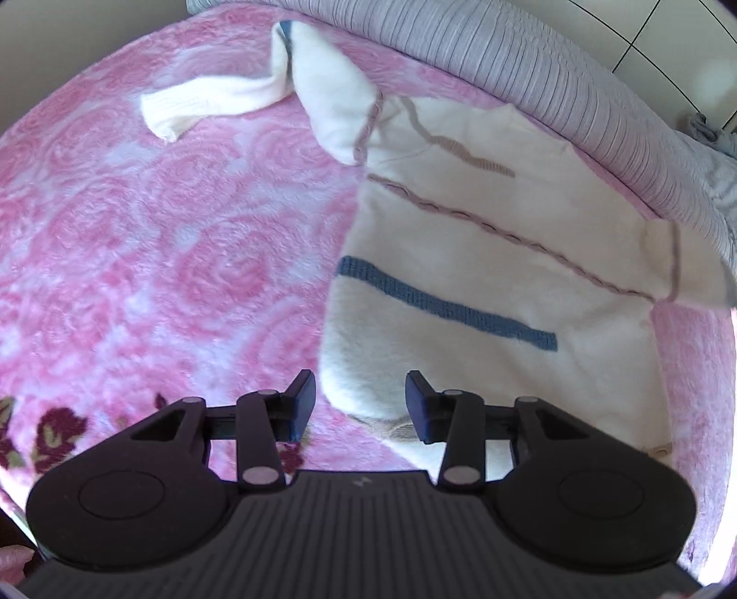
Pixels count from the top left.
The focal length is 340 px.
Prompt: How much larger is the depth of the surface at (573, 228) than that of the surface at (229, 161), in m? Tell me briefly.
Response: Around 0.092 m, I think.

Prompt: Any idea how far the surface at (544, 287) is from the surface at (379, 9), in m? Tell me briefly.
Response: It's about 0.553 m.

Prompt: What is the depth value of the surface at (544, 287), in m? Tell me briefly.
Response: Roughly 0.329 m.

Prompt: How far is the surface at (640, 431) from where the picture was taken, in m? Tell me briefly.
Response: The depth is 0.284 m.

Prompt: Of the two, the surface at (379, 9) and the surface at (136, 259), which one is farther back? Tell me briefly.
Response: The surface at (379, 9) is more distant.

